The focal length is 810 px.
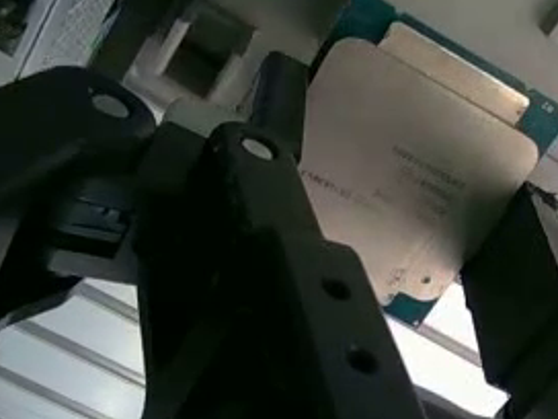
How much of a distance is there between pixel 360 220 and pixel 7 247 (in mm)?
71

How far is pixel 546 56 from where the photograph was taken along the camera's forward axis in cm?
34.9

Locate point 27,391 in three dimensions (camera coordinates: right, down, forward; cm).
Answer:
(-14.2, 10.3, 47.6)

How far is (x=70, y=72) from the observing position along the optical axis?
110 mm

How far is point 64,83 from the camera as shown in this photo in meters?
0.107

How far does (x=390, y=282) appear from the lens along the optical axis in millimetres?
153

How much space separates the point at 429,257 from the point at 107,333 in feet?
1.081

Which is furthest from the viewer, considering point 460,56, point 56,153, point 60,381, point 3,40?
point 60,381

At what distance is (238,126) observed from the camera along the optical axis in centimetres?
11.6

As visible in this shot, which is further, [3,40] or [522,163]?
[3,40]

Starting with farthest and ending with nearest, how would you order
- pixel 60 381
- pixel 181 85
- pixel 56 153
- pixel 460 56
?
pixel 60 381 → pixel 181 85 → pixel 460 56 → pixel 56 153

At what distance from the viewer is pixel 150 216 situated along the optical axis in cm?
10.7

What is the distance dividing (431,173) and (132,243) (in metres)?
0.059

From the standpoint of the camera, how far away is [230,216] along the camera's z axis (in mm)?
98

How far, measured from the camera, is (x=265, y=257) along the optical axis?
0.088 metres

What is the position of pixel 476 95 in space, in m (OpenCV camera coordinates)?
(0.034, -0.020, 0.138)

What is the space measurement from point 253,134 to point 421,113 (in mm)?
37

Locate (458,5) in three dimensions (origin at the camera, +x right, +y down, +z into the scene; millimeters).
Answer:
(77, -88, 343)

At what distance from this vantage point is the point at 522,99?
0.138 meters

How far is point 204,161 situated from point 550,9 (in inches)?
10.71

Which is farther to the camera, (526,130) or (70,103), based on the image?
(526,130)

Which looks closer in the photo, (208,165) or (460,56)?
(208,165)

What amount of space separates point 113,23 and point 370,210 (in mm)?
238
